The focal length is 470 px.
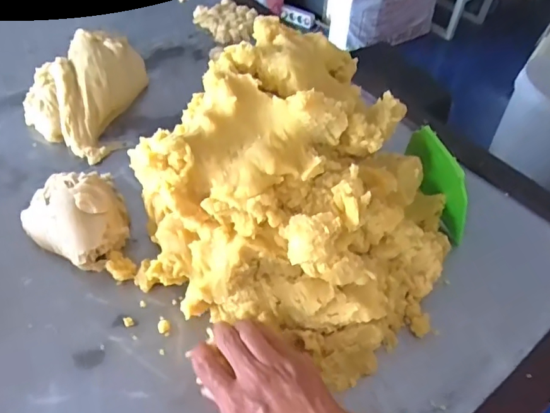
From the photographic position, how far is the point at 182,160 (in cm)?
38.0

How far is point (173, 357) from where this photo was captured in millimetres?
435

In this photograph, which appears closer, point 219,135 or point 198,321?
point 219,135

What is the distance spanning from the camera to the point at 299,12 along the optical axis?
2210mm

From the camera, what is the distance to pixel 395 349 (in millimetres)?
448

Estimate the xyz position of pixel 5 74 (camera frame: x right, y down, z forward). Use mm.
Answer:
(-382, -187, 670)

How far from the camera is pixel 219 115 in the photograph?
1.320ft

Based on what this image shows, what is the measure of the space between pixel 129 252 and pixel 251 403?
230 millimetres

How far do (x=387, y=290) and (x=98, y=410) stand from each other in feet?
0.889

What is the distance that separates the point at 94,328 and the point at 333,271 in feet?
0.767

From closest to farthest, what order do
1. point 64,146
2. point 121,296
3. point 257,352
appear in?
point 257,352
point 121,296
point 64,146

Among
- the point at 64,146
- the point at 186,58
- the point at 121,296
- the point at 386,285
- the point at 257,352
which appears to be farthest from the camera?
the point at 186,58

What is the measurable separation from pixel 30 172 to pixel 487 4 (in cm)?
225.6

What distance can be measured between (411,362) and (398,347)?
0.057 ft

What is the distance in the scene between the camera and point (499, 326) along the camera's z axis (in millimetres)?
472

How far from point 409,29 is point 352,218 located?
6.456 ft

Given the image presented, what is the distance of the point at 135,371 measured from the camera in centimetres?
42.3

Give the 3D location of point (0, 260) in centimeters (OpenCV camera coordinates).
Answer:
(-28.1, 5.5, 48.3)

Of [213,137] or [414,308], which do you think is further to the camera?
[414,308]

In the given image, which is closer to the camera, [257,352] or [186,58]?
[257,352]

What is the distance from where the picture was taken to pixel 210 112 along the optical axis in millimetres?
405

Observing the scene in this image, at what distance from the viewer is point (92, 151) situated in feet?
1.928

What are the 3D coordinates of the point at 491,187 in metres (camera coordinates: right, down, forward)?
(0.274, -0.024, 0.600)
